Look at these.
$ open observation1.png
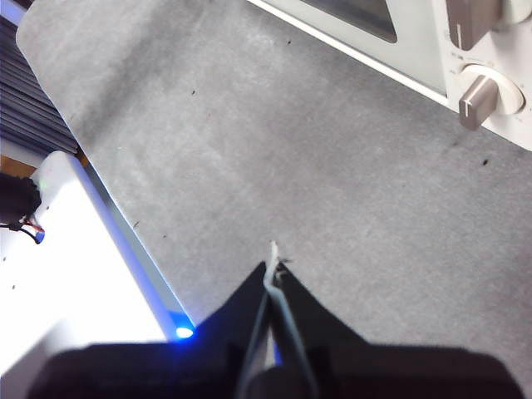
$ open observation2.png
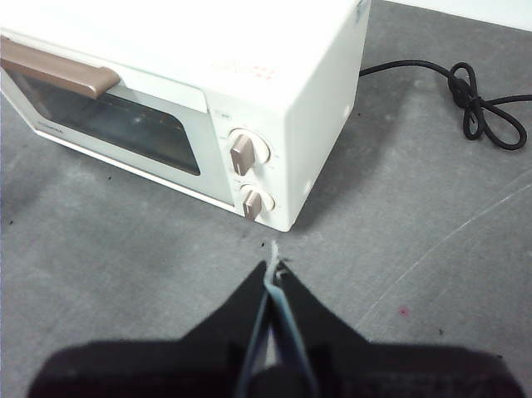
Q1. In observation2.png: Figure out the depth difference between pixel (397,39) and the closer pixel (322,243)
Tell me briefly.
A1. The range offset of pixel (397,39) beyond pixel (322,243) is 7.5 inches.

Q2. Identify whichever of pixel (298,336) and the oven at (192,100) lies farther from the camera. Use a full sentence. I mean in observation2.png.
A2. Looking at pixel (298,336) and the oven at (192,100), the one further back is the oven at (192,100).

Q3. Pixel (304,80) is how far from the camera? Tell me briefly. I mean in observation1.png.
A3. The range from the camera to pixel (304,80) is 14.1 inches.

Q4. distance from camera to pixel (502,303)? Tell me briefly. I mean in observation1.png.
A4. Pixel (502,303) lies at roughly 9.4 inches from the camera.

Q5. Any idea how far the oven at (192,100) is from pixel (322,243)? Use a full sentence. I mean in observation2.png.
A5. The oven at (192,100) and pixel (322,243) sit about 8.5 inches from each other.

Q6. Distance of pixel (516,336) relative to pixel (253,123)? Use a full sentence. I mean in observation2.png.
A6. The actual distance between pixel (253,123) and pixel (516,336) is close to 12.5 inches.

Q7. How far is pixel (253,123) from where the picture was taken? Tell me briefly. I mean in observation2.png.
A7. Pixel (253,123) is at a depth of 10.7 inches.

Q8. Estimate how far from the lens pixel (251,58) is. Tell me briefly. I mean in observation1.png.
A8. The distance from the camera to pixel (251,58) is 15.7 inches.

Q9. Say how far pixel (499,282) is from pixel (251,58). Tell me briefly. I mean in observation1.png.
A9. Between pixel (499,282) and pixel (251,58), the distance is 12.0 inches.

